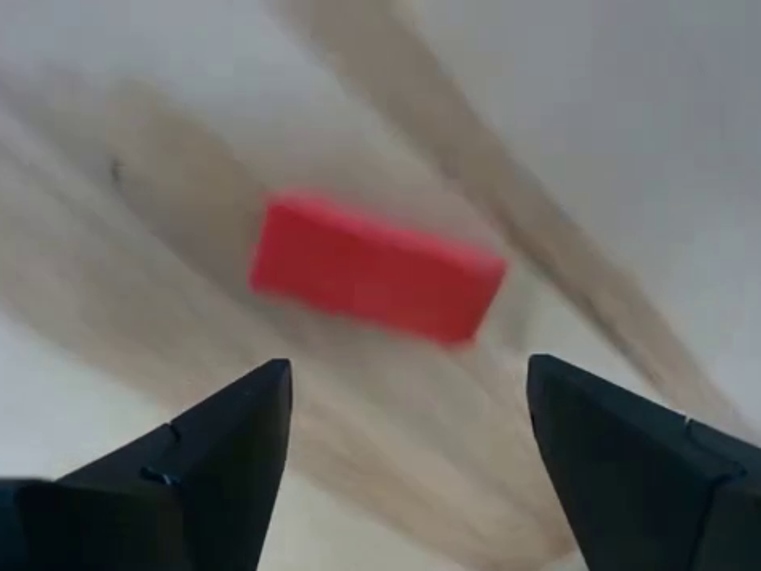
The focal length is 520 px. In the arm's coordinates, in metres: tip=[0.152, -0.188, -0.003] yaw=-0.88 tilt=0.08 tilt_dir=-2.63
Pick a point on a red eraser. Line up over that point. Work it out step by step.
Red eraser: pixel (379, 269)
Spot straight below the gripper: (409, 357)
Error right in the image ≈ -0.006 m
Error up in the image ≈ 0.024 m
Image right, in the arm's axes = (cos(yaw), sin(yaw)) = (cos(-0.88), sin(-0.88)) = (0.637, -0.771)
Image up, in the arm's axes = (-sin(yaw), cos(yaw)) = (0.771, 0.637)
Move = error right × image right + error up × image up = -0.006 × (0.637, -0.771) + 0.024 × (0.771, 0.637) = (0.015, 0.020) m
Target = tip + move = (0.152, -0.188) + (0.015, 0.020) = (0.167, -0.168) m
Length of the move = √(0.015² + 0.020²) = 0.025 m
Already lined up (within 0.02 m)? 0.025 ≥ 0.02, so no
